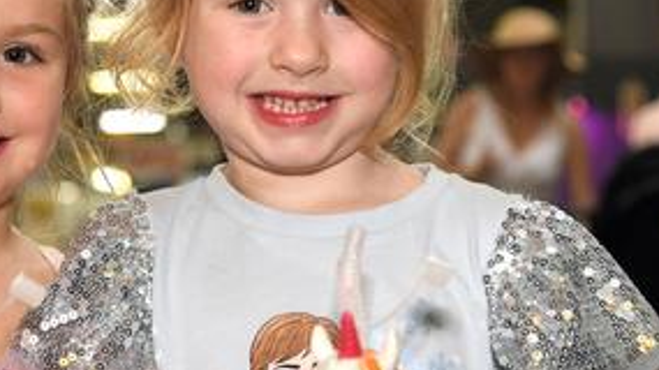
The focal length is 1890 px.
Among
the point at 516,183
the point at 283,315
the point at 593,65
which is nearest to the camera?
the point at 283,315

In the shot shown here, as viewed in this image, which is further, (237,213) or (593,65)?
(593,65)

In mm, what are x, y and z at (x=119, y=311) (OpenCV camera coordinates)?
(-174, 104, 1563)

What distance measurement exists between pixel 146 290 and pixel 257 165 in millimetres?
141

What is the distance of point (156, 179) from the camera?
7881mm

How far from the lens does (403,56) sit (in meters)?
1.58

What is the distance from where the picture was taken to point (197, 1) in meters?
1.58

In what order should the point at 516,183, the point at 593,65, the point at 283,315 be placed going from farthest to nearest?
the point at 593,65 > the point at 516,183 > the point at 283,315

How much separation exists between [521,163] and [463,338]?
13.3ft

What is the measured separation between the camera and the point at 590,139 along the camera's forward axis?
743 cm

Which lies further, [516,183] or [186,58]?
[516,183]

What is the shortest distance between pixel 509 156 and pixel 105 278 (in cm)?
406

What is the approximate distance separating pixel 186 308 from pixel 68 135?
398mm

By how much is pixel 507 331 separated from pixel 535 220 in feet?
0.34

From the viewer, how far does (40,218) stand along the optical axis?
6.90 ft

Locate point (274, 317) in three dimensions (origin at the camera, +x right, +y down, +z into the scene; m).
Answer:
(-0.04, 0.11, 1.53)

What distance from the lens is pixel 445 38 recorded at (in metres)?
1.65

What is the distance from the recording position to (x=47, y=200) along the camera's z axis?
6.72ft

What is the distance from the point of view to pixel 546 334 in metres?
1.54

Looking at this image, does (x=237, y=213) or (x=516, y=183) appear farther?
(x=516, y=183)

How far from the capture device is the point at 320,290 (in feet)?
5.04

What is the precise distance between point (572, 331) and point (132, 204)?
393 millimetres

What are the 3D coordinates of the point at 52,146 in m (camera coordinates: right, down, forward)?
(-0.26, -0.04, 1.78)
